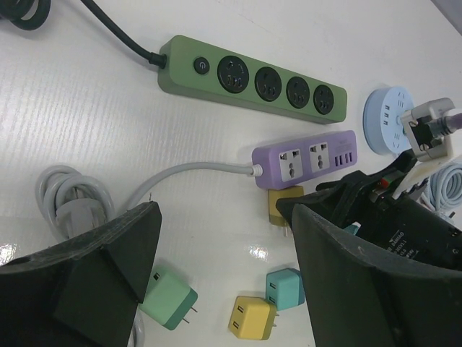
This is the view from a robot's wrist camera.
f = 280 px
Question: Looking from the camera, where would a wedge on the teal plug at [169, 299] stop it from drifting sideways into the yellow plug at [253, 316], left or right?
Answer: right

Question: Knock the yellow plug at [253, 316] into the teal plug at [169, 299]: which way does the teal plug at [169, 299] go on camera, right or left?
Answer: left

